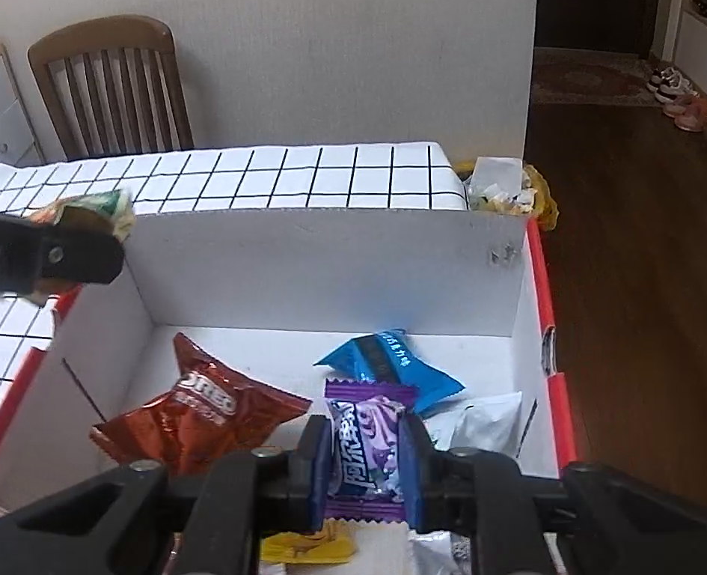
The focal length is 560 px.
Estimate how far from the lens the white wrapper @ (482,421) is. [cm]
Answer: 28.9 centimeters
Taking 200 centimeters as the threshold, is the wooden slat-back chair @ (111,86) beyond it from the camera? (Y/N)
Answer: N
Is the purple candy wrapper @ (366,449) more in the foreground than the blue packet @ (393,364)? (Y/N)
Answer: Y
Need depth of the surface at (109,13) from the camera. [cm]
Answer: 105.7 centimeters
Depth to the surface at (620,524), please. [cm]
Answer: 6.8 centimeters
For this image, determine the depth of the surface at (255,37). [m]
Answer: 1.113 meters
